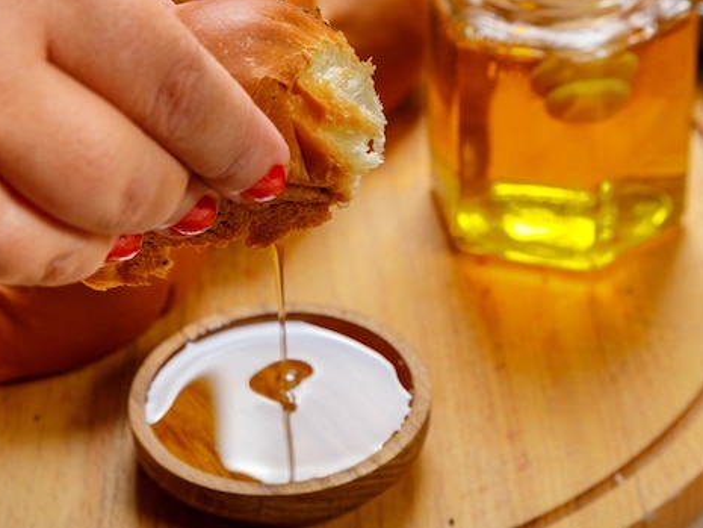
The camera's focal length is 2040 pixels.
the honey in bowl at <280, 413> depth (from camera): 496 mm.
the point at <283, 111> camera depth: 428 mm.
shallower of the golden brown bread at <295, 106> and the point at <464, 23>: The golden brown bread at <295, 106>.
distance from camera to the point at <673, 403>: 514 mm.
the point at <560, 141> distance to camera: 558 mm.
